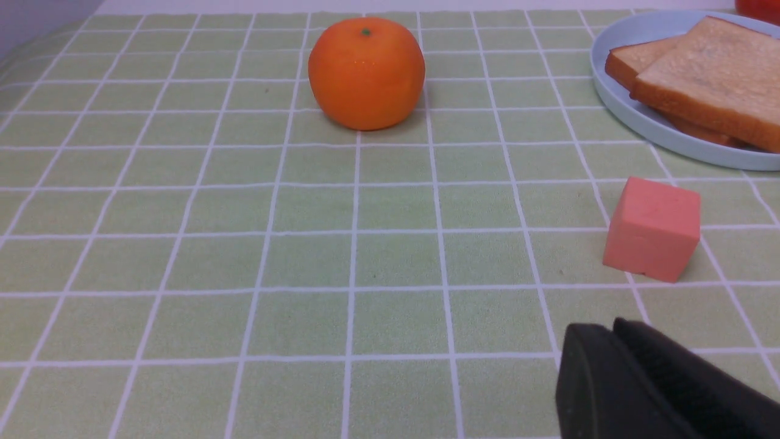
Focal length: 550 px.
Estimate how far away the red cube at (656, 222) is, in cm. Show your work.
Real size ≈ 4.7 cm
Endpoints: (643, 274), (667, 184)
Apparent size = √((667 − 643)² + (274 − 184)²) = 93 px
Distance = focal length × real size ÷ apparent size = 550 × 4.7 ÷ 93 = 27.8 cm
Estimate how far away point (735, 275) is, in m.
0.283
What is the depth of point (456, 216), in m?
0.311
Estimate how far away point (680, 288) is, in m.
0.277
